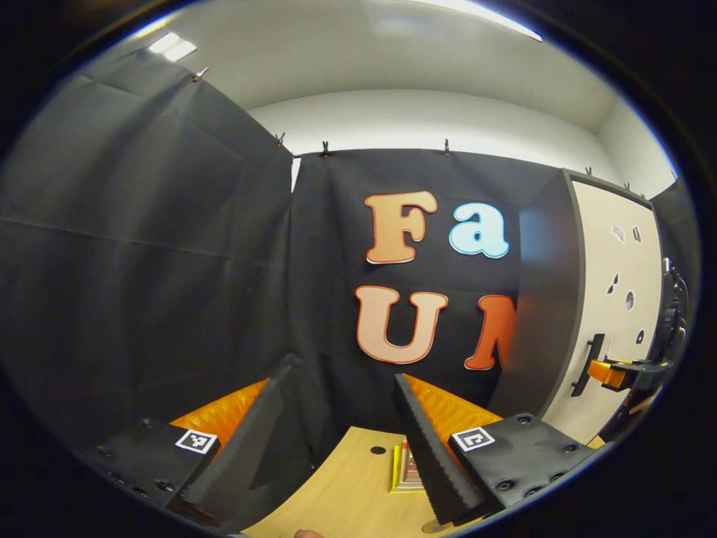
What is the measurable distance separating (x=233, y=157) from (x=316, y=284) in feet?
2.201

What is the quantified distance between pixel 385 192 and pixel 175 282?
88.6 centimetres

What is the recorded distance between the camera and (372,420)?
0.901m

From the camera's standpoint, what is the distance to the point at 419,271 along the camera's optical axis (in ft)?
2.989

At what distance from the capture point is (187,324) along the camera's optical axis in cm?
49.6

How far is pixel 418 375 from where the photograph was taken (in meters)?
0.845

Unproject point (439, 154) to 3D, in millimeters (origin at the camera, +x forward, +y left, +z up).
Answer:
(955, -394, 598)

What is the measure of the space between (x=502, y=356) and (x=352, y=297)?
0.670m

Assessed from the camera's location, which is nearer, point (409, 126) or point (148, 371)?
point (148, 371)

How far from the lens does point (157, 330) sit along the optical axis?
40.1 cm

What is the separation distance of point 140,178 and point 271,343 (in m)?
0.798

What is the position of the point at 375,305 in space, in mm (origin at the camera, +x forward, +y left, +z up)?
(937, -69, -165)

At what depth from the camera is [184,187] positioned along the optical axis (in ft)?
1.568

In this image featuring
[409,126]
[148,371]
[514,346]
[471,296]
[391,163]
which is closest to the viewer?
[148,371]

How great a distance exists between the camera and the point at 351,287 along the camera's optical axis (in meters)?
0.986

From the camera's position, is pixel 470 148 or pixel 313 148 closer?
pixel 470 148

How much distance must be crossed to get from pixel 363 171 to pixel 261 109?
1884mm

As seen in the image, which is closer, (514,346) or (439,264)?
(514,346)

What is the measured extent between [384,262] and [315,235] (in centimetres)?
33.1

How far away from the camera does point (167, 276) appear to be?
44.9cm

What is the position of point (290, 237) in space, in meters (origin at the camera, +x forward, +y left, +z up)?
(1.023, 0.300, 0.160)

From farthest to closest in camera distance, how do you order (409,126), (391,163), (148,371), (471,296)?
(409,126), (391,163), (471,296), (148,371)

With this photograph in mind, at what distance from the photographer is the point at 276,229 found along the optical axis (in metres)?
0.931
